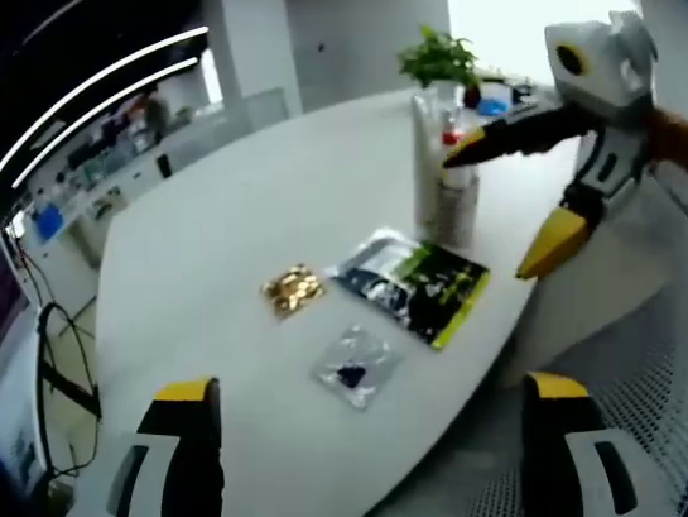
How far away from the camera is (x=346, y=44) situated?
2.220 meters

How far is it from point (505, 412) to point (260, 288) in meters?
0.298

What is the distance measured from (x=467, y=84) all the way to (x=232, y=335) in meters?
1.163

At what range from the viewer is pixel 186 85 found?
149.28 inches

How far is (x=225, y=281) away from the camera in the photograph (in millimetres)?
345

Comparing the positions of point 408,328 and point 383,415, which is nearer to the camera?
point 383,415

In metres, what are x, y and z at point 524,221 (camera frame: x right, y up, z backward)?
(0.265, 0.056, -0.329)

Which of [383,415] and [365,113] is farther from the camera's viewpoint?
[365,113]

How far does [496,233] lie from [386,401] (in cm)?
26.2

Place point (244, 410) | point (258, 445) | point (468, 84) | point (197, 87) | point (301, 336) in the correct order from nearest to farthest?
point (258, 445) < point (244, 410) < point (301, 336) < point (468, 84) < point (197, 87)

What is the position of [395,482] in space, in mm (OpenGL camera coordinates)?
(35, -164, -144)

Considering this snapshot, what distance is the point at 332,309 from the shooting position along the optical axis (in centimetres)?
28.0

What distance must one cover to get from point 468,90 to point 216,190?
1.039 metres

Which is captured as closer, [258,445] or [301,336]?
[258,445]

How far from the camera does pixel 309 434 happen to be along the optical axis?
185 mm

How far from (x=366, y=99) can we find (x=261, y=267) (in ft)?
4.291

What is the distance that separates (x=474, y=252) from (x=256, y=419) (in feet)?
0.988

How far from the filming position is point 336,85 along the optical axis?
2.658 m

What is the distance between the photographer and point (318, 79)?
8.911ft

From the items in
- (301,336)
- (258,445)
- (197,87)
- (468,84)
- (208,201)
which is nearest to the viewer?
(258,445)

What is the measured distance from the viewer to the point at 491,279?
0.267 metres

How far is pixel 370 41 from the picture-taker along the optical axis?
2.048 metres

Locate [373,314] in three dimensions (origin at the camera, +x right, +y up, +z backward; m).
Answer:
(0.029, -0.056, -0.266)
